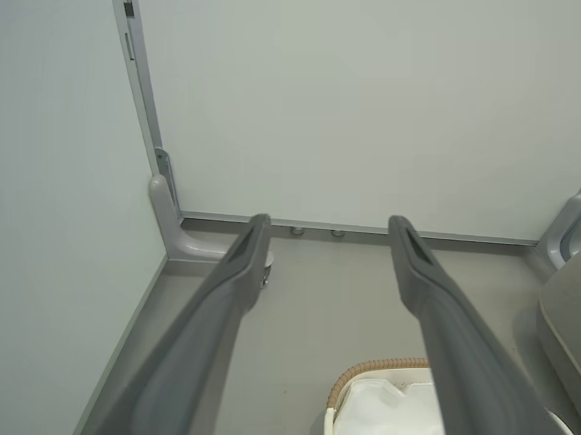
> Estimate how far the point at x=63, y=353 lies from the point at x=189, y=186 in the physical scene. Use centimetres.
39.4 centimetres
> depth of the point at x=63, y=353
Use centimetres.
35.7 centimetres
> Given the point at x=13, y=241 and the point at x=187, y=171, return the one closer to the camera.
The point at x=13, y=241
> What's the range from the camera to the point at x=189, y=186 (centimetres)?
67.6 centimetres
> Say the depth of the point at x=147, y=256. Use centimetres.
53.7 centimetres
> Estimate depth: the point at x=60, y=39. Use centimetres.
29.3 centimetres
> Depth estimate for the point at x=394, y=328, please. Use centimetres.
59.9 centimetres
